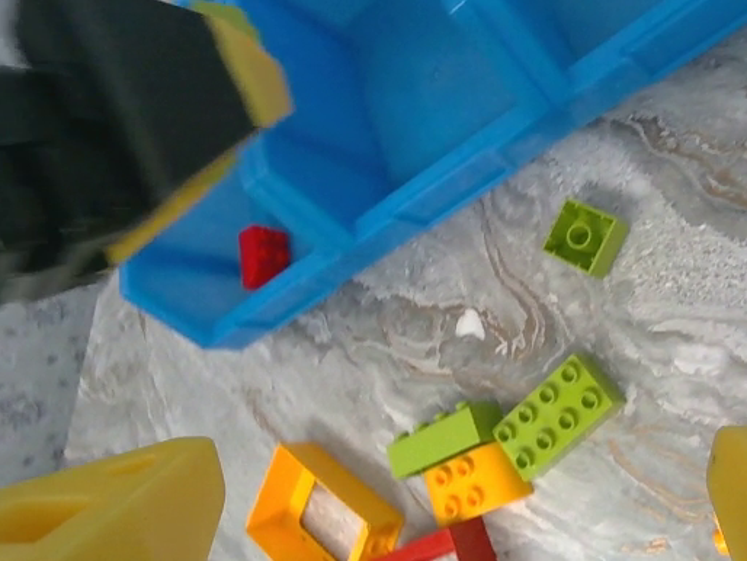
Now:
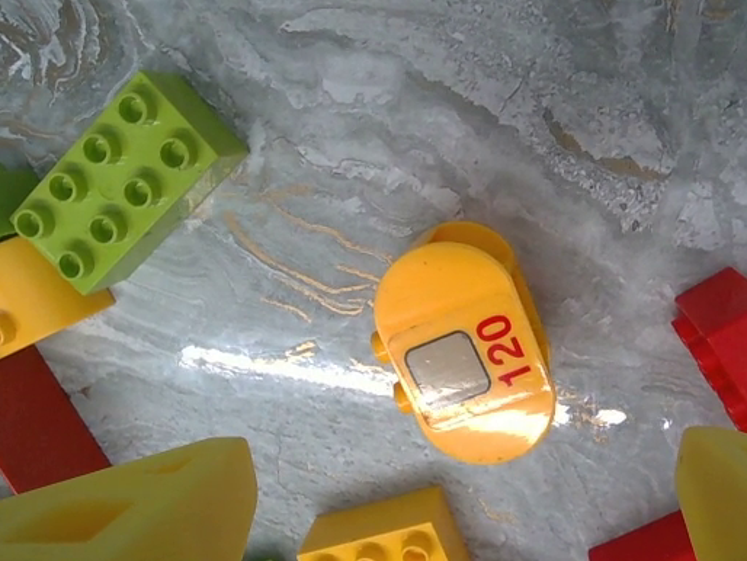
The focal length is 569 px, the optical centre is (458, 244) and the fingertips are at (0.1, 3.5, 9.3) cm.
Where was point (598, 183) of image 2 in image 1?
out of view
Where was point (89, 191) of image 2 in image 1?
[537, 418]
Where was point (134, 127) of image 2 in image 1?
[568, 384]
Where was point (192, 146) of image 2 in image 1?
[599, 396]
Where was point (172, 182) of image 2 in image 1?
[584, 417]
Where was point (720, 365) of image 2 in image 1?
out of view
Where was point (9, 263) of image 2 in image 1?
[486, 457]
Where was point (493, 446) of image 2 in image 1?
out of view
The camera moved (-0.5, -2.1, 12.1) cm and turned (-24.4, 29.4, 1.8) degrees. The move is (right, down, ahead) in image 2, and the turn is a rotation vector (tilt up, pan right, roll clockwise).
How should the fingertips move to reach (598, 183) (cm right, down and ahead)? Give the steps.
Same point in image 1: out of view, so can't triangulate
Depth ≈ 16.6 cm
Right of the camera = (x - centre x) · depth / focal length = (598 - 458) · 16.6 / 569 = 4.1 cm
Down from the camera = (y - centre y) · depth / focal length = (183 - 244) · 16.6 / 569 = -1.8 cm
From the fingertips = (right, down, depth) - fingertips = (4.1, -1.8, 16.6) - (0.1, 3.5, 9.3) = (4.0, -5.3, 7.3) cm
Between the fingers? no
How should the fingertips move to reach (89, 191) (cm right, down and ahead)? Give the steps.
Same point in image 1: (537, 418)
Lens distortion: small
With the camera's turn undone = (537, 418) rotated by (24.4, -29.4, -1.8) degrees = (233, 170)
Parallax in x = 233 - 89 = 144 px
Pixels from centre = 233 - 458 = -225 px
Depth = (focal length · move right - pixels from centre · move ahead) / parallax = (569 · (-0.5) - (-225) · 12.1) / 144 = (-284.5 - (-2722.5)) / 144 = 2438 / 144 = 16.9 cm
Right of the camera = (x - centre x) · depth / focal length = (89 - 458) · 16.9 / 569 = -11.0 cm
Down from the camera = (y - centre y) · depth / focal length = (191 - 244) · 16.9 / 569 = -1.6 cm
From the fingertips = (right, down, depth) - fingertips = (-11.0, -1.6, 16.9) - (0.1, 3.5, 9.3) = (-11.1, -5.1, 7.6) cm
Between the fingers? no
